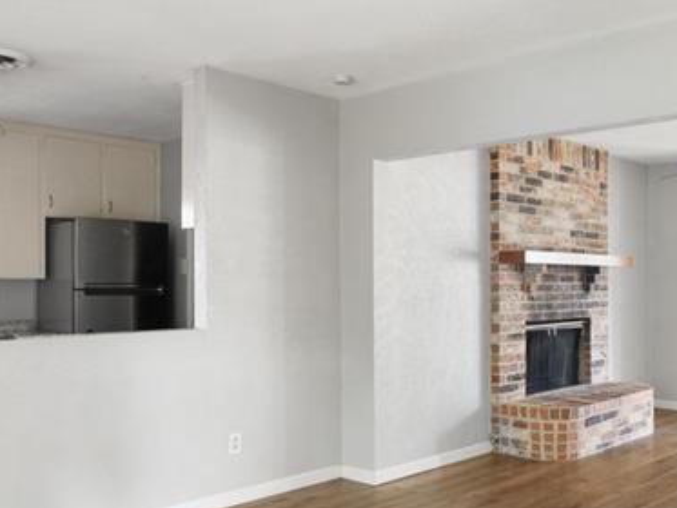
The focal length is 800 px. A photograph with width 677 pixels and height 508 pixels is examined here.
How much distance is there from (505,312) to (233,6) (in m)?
3.31

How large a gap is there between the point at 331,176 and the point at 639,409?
10.6 ft

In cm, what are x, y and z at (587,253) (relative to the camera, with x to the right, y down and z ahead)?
(217, -1, 667)

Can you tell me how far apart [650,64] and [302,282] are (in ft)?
8.05

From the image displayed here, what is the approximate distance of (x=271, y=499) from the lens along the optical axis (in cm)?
468

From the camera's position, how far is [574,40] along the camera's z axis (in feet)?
12.3

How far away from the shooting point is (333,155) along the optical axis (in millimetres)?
5198

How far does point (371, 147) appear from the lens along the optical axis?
5001 mm

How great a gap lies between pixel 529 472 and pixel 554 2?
314cm

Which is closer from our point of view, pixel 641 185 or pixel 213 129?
pixel 213 129

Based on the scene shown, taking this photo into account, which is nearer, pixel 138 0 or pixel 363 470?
pixel 138 0

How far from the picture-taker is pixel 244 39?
157 inches

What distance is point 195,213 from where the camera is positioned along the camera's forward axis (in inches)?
179

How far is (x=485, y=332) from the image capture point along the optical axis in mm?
5872

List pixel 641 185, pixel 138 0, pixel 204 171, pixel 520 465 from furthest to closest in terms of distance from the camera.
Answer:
pixel 641 185 > pixel 520 465 > pixel 204 171 > pixel 138 0

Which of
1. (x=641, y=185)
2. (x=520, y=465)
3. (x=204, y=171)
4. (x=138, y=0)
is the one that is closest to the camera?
(x=138, y=0)

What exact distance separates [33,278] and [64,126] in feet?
3.79

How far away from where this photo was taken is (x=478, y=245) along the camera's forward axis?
5.86 m

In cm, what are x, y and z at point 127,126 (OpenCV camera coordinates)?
(-153, -95, 624)

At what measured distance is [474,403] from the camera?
5740 millimetres

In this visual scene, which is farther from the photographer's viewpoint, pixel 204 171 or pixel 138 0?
pixel 204 171

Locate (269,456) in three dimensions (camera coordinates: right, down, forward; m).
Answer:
(-0.38, 1.21, 4.82)

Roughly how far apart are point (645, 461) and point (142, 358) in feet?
11.2
